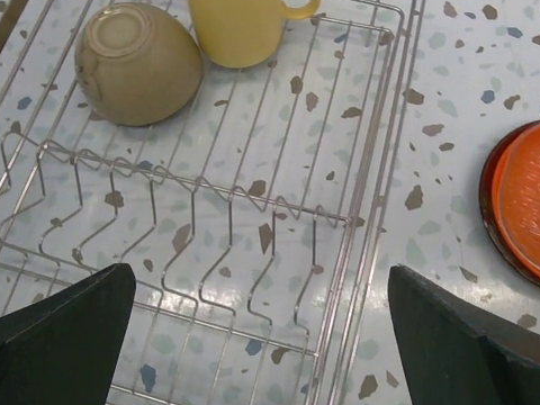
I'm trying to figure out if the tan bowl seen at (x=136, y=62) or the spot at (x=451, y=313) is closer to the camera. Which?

The spot at (x=451, y=313).

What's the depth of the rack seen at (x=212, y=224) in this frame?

390 mm.

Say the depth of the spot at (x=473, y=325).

91 mm.

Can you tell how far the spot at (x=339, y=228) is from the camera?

381 mm.

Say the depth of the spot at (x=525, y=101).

405 mm.

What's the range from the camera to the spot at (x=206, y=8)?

342 mm.

